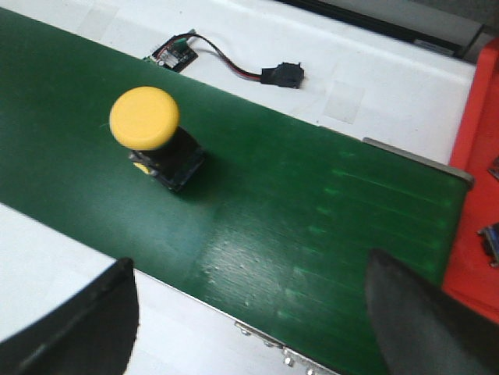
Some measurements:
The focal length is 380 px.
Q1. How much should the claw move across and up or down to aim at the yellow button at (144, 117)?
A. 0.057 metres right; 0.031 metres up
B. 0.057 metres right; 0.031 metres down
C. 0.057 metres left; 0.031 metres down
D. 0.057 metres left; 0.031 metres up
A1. D.

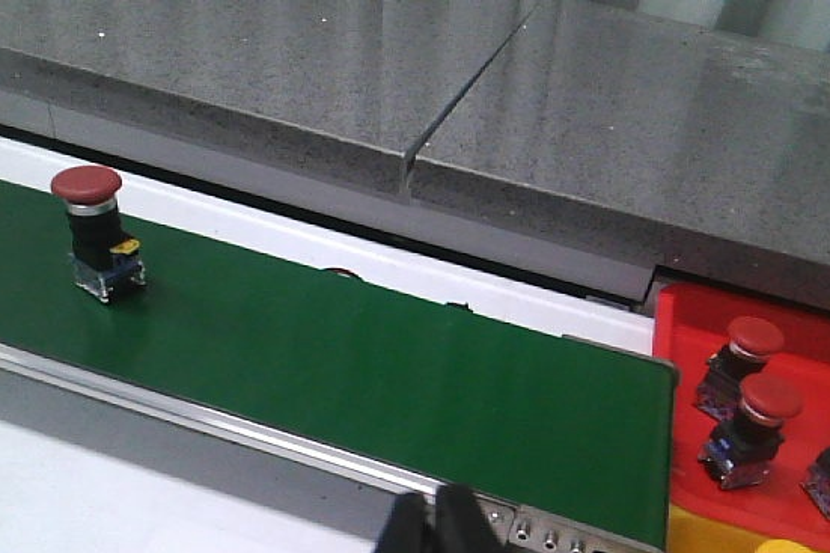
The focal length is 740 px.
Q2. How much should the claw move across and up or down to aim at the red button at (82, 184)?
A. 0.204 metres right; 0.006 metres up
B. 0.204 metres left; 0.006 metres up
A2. B.

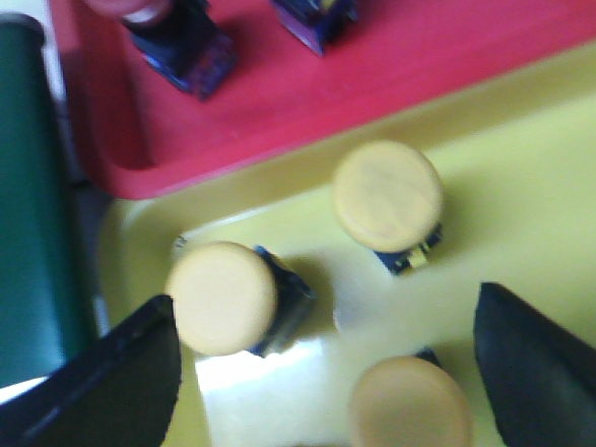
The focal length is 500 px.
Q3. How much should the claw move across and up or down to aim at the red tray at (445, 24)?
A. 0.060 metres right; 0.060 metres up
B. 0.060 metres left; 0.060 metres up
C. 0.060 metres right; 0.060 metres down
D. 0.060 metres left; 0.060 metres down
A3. A.

